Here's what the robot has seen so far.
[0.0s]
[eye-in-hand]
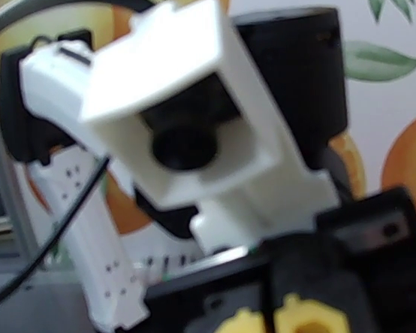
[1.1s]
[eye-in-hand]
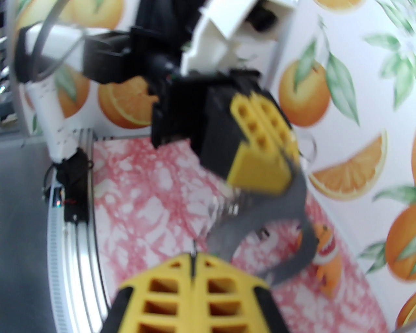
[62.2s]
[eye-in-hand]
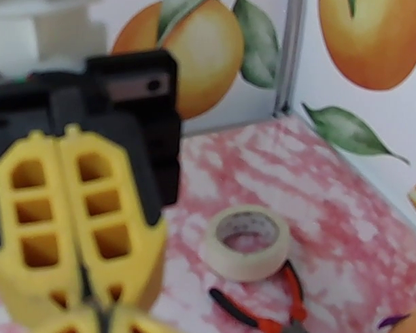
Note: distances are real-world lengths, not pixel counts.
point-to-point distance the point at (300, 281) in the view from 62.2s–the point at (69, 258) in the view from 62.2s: 504 mm.
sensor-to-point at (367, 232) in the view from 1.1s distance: 483 mm.
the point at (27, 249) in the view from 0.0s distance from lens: 868 mm.
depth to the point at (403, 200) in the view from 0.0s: 154 mm.
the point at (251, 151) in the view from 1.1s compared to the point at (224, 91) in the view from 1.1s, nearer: The point at (251, 151) in the view from 1.1s.
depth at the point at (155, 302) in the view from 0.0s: 168 mm.
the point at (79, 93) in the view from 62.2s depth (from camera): 140 mm.
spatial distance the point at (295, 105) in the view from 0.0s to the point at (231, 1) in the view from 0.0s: 538 mm.
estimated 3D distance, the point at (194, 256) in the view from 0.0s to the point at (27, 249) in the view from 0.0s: 311 mm.
